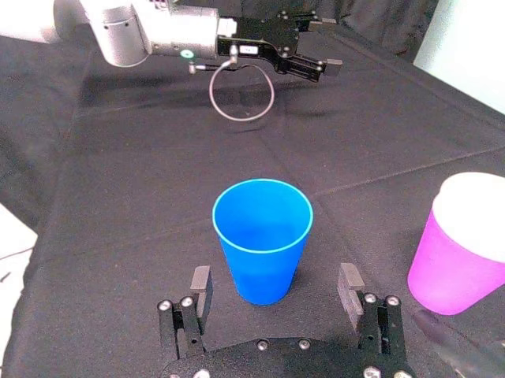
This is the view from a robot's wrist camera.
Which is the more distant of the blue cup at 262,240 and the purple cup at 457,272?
The blue cup
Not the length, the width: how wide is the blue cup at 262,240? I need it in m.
About 0.058 m
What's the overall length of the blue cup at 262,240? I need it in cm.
About 8.8 cm
